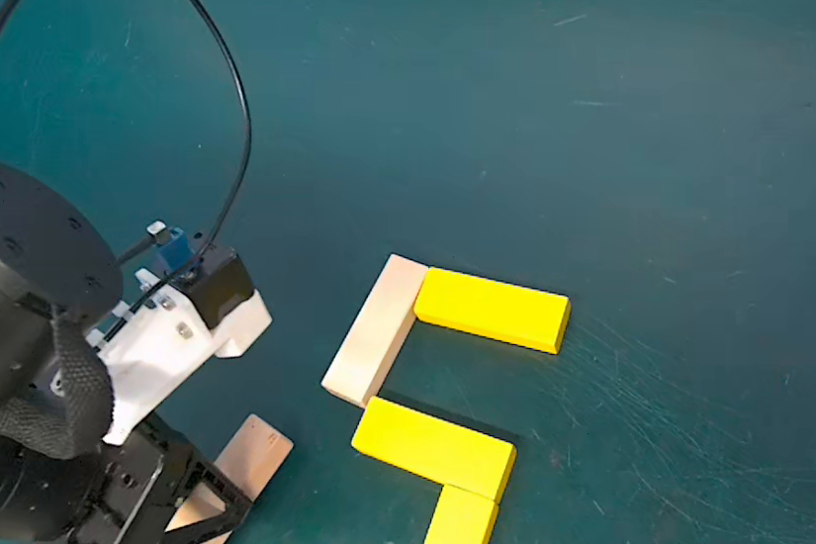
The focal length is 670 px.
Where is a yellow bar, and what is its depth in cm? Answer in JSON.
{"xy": [401, 436], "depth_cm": 38.1}
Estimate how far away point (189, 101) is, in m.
0.539
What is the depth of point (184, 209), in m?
0.496
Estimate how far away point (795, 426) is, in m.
0.357
